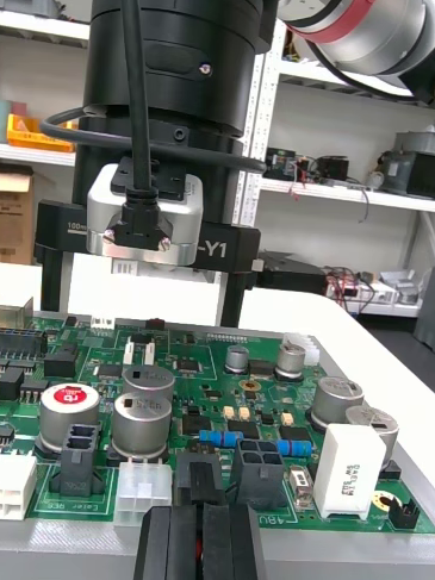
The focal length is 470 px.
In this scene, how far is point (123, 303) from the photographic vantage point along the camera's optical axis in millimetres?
722

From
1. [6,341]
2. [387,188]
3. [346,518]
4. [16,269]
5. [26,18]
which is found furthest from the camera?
[387,188]

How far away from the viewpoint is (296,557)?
0.378ft

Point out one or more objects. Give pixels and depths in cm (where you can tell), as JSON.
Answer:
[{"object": "small black plug", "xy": [199, 482]}, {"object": "board", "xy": [229, 403], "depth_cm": 18.8}]

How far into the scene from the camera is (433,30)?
0.323m

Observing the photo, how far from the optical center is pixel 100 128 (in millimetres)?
223

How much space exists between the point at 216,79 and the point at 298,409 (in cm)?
15.2

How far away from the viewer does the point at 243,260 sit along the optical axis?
23.7cm

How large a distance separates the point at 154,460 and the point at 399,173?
2.835m

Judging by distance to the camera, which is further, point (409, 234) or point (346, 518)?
point (409, 234)

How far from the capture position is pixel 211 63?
21.4cm

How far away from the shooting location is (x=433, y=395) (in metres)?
0.571

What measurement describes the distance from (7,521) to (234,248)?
0.496 feet

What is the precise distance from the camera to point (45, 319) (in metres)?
0.246

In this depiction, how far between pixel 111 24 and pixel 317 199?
273.4 cm

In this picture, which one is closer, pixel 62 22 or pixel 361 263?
pixel 62 22

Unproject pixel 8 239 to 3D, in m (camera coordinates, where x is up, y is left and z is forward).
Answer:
(0.254, 1.063, 2.372)

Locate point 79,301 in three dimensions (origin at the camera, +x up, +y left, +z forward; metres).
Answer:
(-0.018, 0.206, 0.695)
